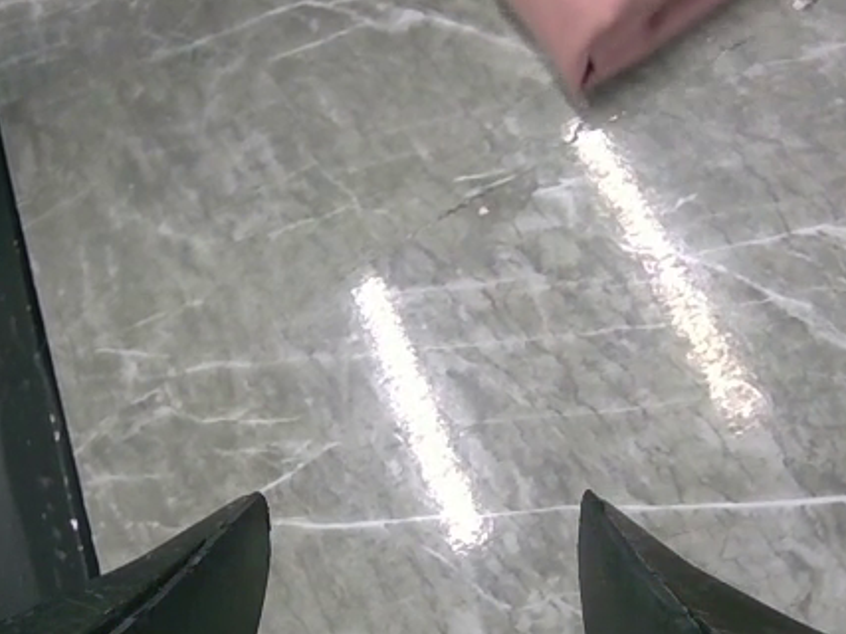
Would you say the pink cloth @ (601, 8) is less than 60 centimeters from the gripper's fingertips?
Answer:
Yes
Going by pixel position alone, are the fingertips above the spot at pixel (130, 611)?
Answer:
Yes
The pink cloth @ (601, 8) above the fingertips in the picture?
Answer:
Yes
